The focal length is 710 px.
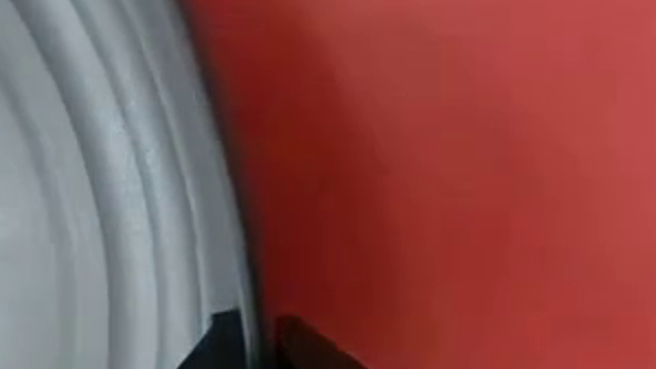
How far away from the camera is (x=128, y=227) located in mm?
117

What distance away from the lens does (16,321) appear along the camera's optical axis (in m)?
0.128

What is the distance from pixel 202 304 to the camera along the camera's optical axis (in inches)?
4.51

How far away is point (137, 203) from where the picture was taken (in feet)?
0.380

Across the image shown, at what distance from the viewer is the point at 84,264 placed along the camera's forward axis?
12.3 cm

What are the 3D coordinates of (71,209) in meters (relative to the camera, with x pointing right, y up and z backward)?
(-0.046, -0.004, -0.121)

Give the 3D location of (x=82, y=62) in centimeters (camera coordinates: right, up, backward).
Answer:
(-4.0, 2.0, -11.3)

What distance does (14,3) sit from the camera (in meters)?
0.114

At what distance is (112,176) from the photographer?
11.6cm

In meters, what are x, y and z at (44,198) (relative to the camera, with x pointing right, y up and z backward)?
(-0.051, -0.002, -0.122)

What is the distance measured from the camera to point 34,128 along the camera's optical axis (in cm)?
11.9

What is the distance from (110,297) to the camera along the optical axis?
12.2cm
